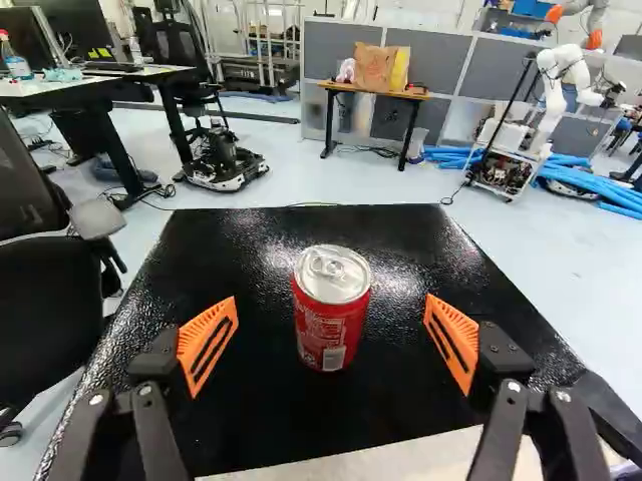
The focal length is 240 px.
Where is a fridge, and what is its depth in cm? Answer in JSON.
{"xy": [261, 421], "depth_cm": 18.2}
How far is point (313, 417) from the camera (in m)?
0.186
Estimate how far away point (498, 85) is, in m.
2.409
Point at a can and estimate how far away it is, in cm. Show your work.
Pixel: (332, 332)
Endpoints: (293, 308), (367, 308)
Span in the image = 367 - 293 = 74 px
Physical span ~ 5.5 cm
Distance = focal length * physical span / span in the image = 240 * 5.5 / 74 = 17.8 cm
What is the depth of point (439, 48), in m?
2.288
